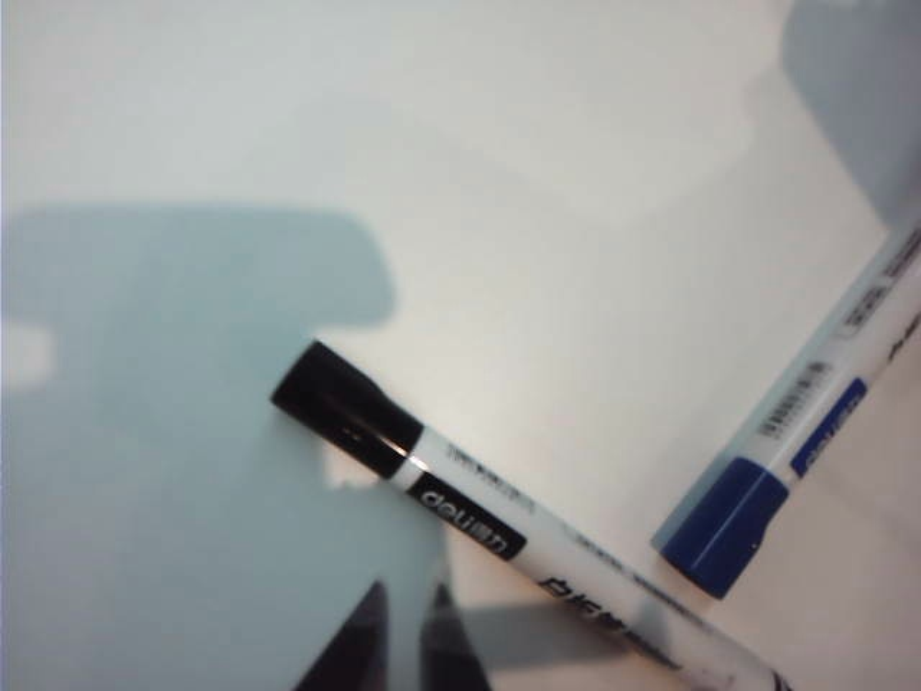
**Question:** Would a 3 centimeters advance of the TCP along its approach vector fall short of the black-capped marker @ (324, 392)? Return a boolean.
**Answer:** true

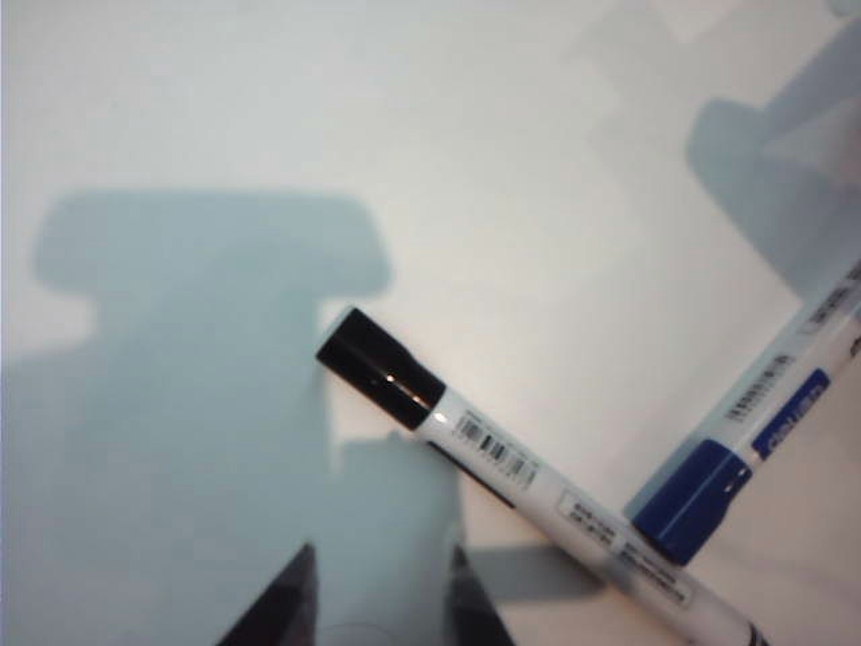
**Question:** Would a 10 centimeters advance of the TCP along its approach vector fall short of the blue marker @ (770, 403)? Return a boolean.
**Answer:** false

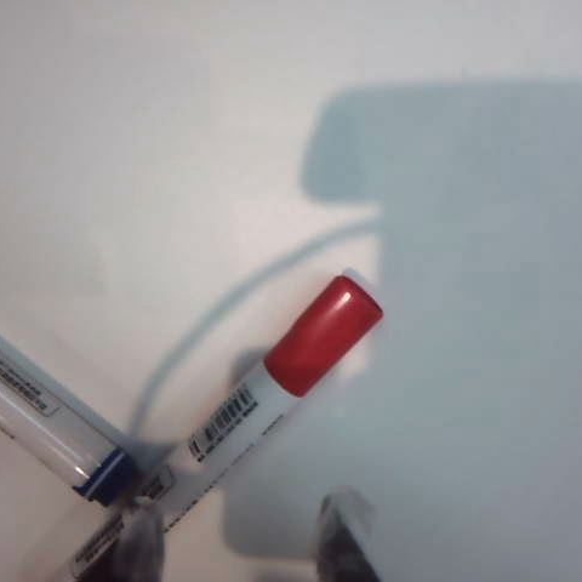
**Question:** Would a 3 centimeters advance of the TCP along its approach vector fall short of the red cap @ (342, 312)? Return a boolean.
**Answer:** true

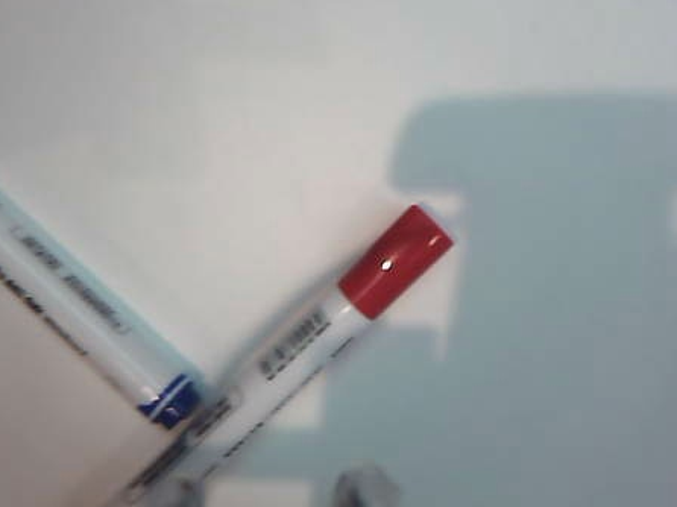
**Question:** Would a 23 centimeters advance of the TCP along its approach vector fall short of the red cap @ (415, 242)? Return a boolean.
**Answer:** false

